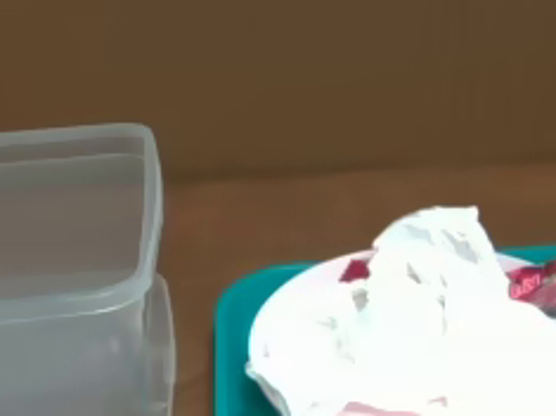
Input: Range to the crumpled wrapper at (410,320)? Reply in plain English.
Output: Estimated at 36.4 centimetres.
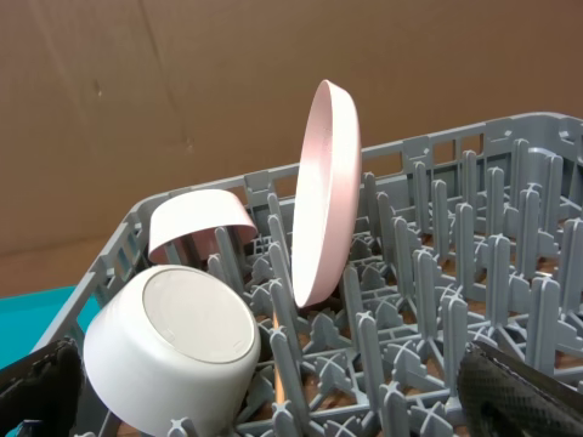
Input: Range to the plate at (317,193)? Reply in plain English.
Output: Estimated at 38.0 centimetres.
